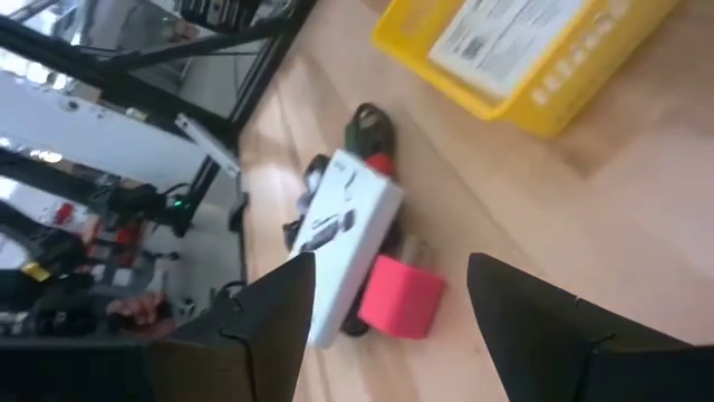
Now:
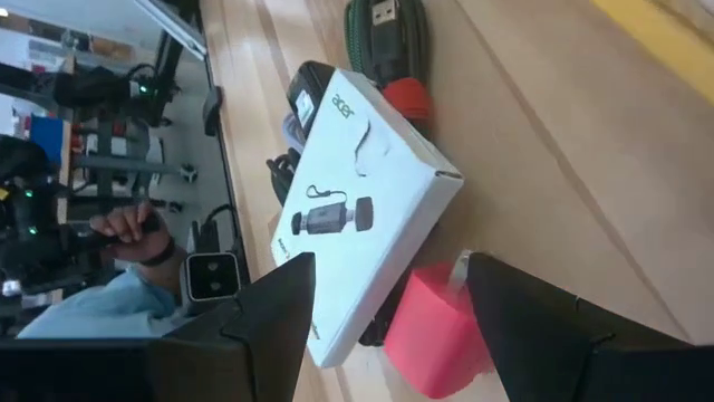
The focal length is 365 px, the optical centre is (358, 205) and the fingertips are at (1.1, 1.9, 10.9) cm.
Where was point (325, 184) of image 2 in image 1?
[324, 216]
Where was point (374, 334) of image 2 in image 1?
[354, 321]
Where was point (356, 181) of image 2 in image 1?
[345, 204]
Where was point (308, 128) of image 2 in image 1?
[316, 189]
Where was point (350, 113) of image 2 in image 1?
[344, 168]
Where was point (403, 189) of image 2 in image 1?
[371, 196]
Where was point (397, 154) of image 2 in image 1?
[368, 180]
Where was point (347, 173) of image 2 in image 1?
[340, 202]
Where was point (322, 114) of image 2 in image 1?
[327, 174]
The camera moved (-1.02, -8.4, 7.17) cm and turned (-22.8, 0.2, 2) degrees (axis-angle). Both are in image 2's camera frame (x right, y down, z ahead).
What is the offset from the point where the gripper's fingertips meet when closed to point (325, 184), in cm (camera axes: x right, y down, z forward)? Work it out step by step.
In image 1: (324, 216)
Lens distortion: small
Corrected for the turn = (324, 216) rotated by (22.8, -0.2, -2) degrees = (318, 66)
Parallax in y = 66 - 184 = -118 px
Pixels from centre = 66 - 205 = -139 px
Depth = (focal length × move down - pixels from centre × move ahead) / parallax = (365 × (-8.4) - (-139) × 7.17) / (-118) = (-3066 - (-996.63)) / (-118) = -2069.37 / (-118) = 17.5 cm
Right of the camera = (x - centre x) × depth / focal length = (325 - 358) × 17.5 / 365 = -1.6 cm
Down from the camera = (y - centre y) × depth / focal length = (184 - 205) × 17.5 / 365 = -1.0 cm
From the fingertips = (right, down, depth) - fingertips = (-1.6, -1.0, 17.5) - (1.1, 1.9, 10.9) = (-2.7, -2.9, 6.6) cm
Between the fingers? no
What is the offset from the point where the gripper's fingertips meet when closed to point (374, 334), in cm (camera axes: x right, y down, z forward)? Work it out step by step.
In image 1: (354, 321)
Lens distortion: small
Corrected for the turn = (354, 321) rotated by (22.8, -0.2, -2) degrees = (354, 172)
Parallax in y = 172 - 334 = -162 px
Pixels from centre = 172 - 205 = -33 px
Depth = (focal length × move down - pixels from centre × move ahead) / parallax = (365 × (-8.4) - (-33) × 7.17) / (-162) = (-3066 - (-236.61)) / (-162) = -2829.39 / (-162) = 17.5 cm
Right of the camera = (x - centre x) × depth / focal length = (374 - 358) × 17.5 / 365 = 0.8 cm
Down from the camera = (y - centre y) × depth / focal length = (334 - 205) × 17.5 / 365 = 6.2 cm
From the fingertips = (right, down, depth) - fingertips = (0.8, 6.2, 17.5) - (1.1, 1.9, 10.9) = (-0.3, 4.3, 6.6) cm
Between the fingers? no
